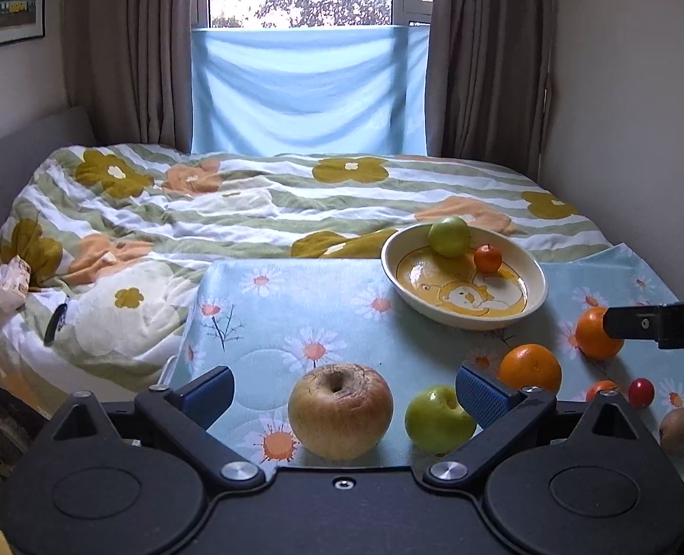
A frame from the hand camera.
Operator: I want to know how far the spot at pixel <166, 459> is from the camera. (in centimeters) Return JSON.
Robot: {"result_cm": 5.9}
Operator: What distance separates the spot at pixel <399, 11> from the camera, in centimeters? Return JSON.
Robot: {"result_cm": 128.2}
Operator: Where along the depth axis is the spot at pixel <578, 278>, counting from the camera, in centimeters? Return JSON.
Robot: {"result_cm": 43.2}
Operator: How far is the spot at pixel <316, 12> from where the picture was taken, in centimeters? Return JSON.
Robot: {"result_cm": 129.7}
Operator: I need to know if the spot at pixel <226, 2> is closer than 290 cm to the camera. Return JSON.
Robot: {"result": true}
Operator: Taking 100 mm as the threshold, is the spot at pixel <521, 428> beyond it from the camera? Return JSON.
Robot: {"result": false}
